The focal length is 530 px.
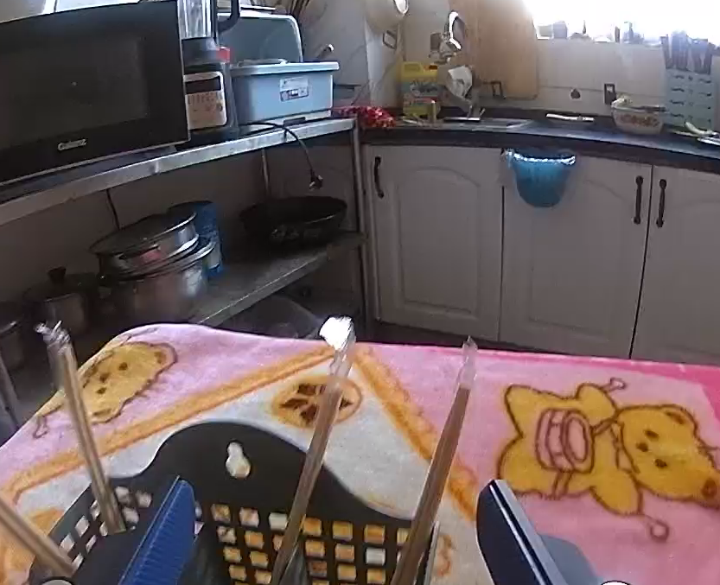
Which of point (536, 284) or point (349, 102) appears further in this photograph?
point (349, 102)

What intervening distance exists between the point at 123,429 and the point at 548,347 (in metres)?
1.316

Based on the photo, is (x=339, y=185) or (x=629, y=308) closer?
(x=629, y=308)

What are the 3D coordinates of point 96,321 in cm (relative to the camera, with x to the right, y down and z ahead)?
(-57.4, 5.1, 105.8)

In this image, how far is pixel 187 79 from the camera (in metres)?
1.002

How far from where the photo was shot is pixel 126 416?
503 millimetres

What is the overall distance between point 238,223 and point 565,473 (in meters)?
1.436

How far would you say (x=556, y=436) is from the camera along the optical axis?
1.422 feet

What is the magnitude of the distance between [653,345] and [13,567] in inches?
59.79

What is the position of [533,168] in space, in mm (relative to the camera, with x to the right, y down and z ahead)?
(434, -316, 1259)

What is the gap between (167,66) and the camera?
2.564 ft

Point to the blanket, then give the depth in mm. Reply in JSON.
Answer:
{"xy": [644, 394], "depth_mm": 482}

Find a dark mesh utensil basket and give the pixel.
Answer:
(255, 454)

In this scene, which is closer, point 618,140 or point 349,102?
point 618,140

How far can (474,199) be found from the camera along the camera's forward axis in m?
1.460

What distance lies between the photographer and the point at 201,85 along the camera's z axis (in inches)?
40.39

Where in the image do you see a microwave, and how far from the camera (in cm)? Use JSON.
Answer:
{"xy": [65, 92], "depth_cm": 68.9}

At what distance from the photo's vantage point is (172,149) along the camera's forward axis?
99.8cm

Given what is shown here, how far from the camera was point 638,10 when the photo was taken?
1535 mm

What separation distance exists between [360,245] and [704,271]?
3.312 ft
